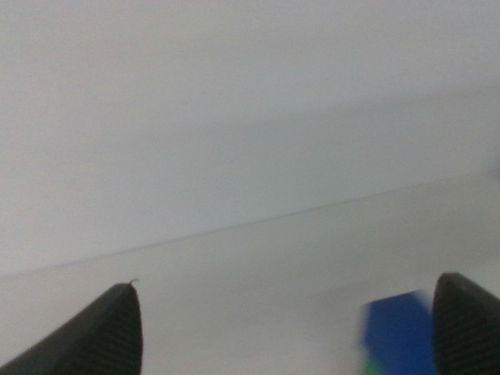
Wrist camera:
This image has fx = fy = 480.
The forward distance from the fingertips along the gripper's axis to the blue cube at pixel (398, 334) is 19.5 centimetres.
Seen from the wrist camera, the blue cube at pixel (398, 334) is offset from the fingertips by 9.1 centimetres right.
